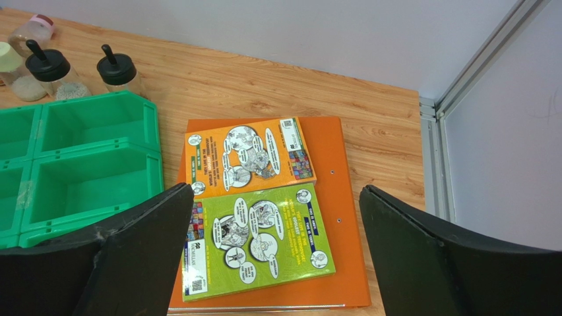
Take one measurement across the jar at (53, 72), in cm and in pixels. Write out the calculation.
Actual size ~ 6.4 cm
Edges: (40, 83), (67, 61)
Apparent size = sqrt((67 - 40)**2 + (83 - 61)**2) = 35 px
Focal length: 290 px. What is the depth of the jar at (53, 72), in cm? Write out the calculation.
Distance = focal length * actual size / apparent size = 290 * 6.4 / 35 = 53.0 cm
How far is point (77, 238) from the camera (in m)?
0.075
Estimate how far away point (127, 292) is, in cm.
8.5
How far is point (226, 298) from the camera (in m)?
0.376
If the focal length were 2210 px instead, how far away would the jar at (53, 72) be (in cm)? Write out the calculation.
Distance = focal length * actual size / apparent size = 2210 * 6.4 / 35 = 404.1 cm
